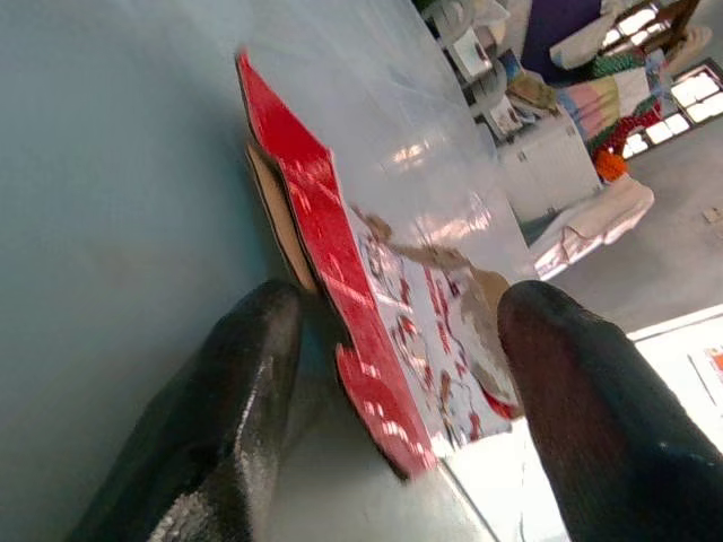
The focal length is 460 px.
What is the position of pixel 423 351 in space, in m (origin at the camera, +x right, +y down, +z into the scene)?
(0.021, 0.030, 0.159)

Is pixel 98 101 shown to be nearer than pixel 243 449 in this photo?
No

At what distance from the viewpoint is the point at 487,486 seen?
0.174 metres

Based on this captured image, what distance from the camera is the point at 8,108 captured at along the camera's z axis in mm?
76

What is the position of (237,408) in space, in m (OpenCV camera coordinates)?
(-0.018, 0.020, 0.064)

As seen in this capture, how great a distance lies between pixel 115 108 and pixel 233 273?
4.4 centimetres

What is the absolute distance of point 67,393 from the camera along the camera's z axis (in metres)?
0.066

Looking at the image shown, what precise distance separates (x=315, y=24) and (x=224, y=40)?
0.360ft

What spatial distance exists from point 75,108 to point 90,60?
0.017 metres

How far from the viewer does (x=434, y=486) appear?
0.140 m

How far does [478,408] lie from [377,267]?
0.073 meters

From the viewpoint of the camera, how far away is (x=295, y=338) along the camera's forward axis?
3.48 inches

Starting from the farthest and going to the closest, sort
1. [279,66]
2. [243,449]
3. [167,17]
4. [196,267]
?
[279,66]
[167,17]
[196,267]
[243,449]

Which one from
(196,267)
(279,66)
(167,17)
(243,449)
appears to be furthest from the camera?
(279,66)

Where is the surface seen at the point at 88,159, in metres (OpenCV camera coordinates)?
(-0.054, -0.021, 0.087)

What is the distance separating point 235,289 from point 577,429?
0.233 feet

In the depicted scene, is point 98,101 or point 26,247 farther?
point 98,101

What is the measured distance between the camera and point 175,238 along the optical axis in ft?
0.310

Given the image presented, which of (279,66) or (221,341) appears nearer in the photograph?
(221,341)

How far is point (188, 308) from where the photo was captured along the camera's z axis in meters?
0.087

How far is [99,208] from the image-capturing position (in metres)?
0.083

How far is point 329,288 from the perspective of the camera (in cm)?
11.0

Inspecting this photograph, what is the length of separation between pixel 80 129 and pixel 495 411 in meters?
0.176
